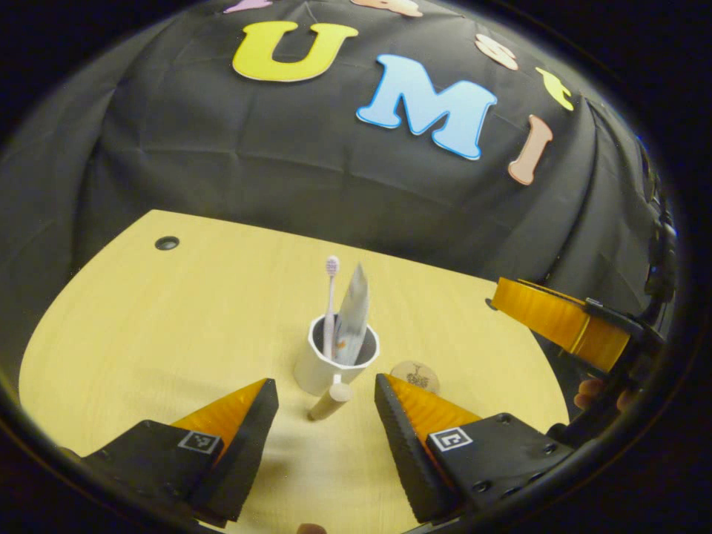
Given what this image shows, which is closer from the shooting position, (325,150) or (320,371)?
(320,371)

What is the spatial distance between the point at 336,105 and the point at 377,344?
57.7 centimetres

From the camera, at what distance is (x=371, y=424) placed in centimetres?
23.0

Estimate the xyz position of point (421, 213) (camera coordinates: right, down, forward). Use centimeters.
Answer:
(19.1, -17.1, 64.7)

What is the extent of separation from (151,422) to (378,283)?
453mm

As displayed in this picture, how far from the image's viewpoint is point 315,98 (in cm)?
42.7

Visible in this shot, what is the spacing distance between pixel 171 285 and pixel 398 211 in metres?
0.575

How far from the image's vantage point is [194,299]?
0.968 feet

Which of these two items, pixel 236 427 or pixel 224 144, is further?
pixel 224 144

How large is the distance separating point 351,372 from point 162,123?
0.792 meters

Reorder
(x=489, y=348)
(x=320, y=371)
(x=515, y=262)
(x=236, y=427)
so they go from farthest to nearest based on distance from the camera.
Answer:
(x=515, y=262) → (x=489, y=348) → (x=320, y=371) → (x=236, y=427)

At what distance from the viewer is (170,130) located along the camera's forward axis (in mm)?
390

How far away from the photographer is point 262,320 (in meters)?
0.314

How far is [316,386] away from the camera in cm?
23.1

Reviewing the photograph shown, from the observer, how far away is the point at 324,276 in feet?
1.464

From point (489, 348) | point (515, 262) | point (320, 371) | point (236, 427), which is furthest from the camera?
point (515, 262)

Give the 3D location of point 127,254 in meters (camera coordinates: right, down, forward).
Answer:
(-0.438, -0.032, 0.300)

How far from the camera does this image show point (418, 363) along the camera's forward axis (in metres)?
0.340

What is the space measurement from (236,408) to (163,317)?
10.38 inches

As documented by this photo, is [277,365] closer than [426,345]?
Yes

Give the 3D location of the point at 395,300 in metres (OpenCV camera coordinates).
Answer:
(0.079, 0.073, 0.458)

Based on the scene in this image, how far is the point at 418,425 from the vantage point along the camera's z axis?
81mm

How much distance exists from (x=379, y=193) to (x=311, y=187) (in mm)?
179
